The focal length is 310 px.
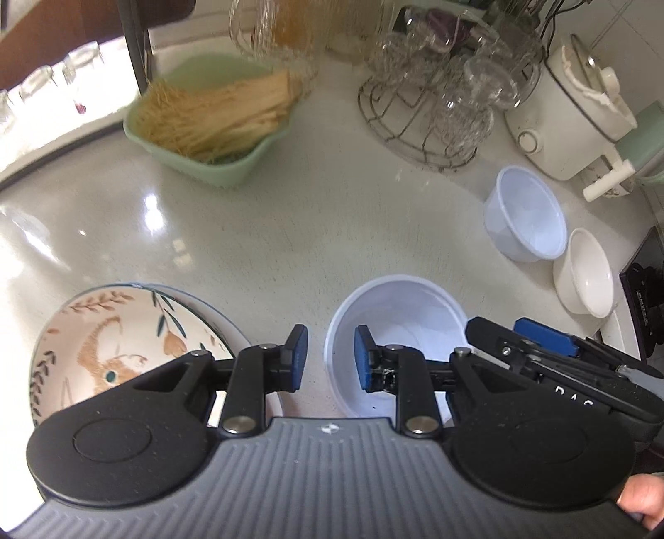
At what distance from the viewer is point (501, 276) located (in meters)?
0.310

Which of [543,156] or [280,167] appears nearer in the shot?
[280,167]

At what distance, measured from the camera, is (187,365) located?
0.085 m

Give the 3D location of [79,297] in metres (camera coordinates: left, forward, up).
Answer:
(0.177, 0.165, -0.027)

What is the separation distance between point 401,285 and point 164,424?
0.584ft

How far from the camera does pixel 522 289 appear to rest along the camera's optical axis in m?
0.312

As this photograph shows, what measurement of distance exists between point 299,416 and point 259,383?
0.551ft

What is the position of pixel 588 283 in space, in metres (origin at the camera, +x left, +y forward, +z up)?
(-0.364, 0.330, -0.033)

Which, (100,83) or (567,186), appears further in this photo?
(567,186)

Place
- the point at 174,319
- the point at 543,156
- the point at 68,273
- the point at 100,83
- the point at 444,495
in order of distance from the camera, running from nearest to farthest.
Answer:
the point at 444,495, the point at 174,319, the point at 68,273, the point at 100,83, the point at 543,156

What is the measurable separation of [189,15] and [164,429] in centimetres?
39.2

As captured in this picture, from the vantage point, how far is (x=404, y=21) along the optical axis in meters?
0.306

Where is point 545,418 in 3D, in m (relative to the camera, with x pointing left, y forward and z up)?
(-0.050, 0.053, -0.037)

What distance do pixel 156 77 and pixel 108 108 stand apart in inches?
3.55

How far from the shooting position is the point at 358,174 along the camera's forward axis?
1.021ft

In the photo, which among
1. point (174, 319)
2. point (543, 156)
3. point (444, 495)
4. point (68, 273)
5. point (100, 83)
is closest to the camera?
point (444, 495)

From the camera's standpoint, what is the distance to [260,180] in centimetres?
28.5

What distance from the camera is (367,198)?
30.3 cm

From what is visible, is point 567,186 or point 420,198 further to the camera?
point 567,186

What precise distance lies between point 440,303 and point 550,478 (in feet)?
0.581

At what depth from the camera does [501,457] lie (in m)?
0.045

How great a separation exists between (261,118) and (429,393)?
8.59 inches

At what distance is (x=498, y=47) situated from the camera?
0.277m
